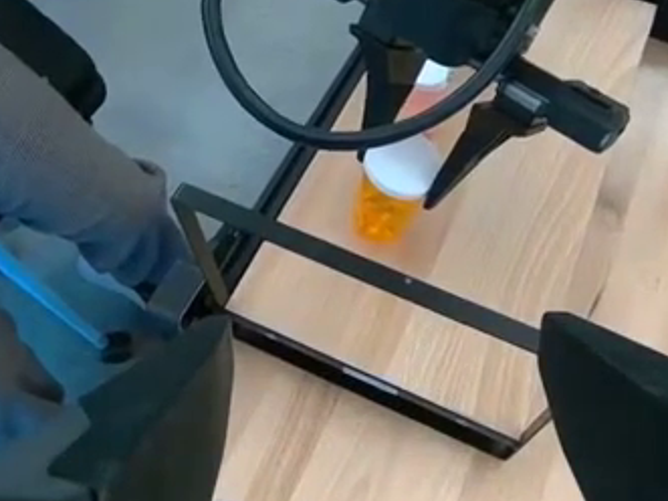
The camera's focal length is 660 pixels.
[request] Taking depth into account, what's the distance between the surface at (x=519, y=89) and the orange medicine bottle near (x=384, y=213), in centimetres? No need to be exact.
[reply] 12 centimetres
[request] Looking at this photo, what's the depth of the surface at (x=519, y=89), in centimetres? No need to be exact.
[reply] 32 centimetres
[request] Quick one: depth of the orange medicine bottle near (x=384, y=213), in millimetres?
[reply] 404 millimetres
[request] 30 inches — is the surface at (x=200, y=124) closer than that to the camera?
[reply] no
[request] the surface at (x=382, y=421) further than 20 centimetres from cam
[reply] yes
